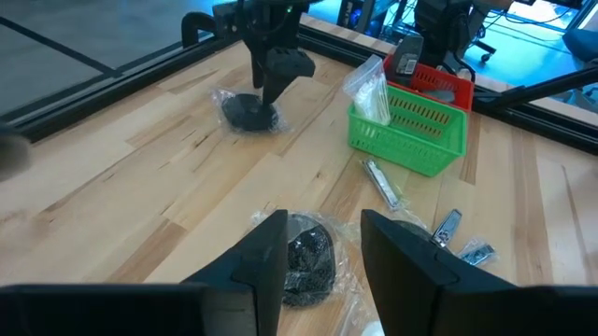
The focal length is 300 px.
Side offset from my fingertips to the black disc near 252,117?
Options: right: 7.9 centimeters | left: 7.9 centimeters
left: 7.9 centimeters
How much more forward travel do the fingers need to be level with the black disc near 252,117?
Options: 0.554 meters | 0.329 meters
0.329 meters
